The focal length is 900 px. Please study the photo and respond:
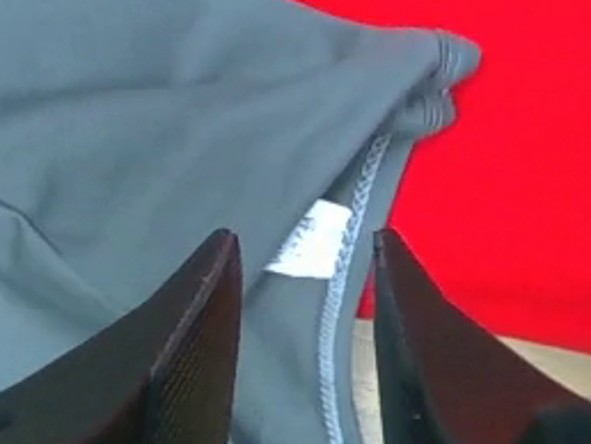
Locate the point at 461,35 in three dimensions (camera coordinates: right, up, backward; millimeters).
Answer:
(47, 53, -248)

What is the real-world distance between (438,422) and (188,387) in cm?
3.6

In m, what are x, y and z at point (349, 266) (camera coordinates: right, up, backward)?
(0.015, -0.012, -0.247)

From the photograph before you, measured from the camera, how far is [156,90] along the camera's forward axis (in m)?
0.243

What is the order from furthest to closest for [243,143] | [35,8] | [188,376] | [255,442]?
[255,442]
[35,8]
[243,143]
[188,376]

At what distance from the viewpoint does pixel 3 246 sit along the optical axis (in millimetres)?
268

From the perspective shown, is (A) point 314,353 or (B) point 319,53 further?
(A) point 314,353

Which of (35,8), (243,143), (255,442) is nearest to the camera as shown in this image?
(243,143)

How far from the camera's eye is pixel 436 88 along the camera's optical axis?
238 mm

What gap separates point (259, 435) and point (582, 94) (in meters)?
0.144

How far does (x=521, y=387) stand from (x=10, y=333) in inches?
9.11

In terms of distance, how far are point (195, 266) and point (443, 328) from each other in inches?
1.68

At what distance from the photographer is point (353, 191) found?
241 millimetres

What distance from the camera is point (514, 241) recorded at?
249mm

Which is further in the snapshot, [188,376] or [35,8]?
[35,8]

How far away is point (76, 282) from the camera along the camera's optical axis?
255 millimetres

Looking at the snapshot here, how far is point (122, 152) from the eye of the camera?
0.241 meters

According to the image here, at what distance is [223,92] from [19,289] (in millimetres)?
93

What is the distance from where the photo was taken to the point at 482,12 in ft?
0.813

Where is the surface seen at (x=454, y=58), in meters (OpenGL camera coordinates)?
(0.043, 0.044, -0.236)

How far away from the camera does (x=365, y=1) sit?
9.76 inches

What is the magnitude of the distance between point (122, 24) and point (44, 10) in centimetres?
2.9
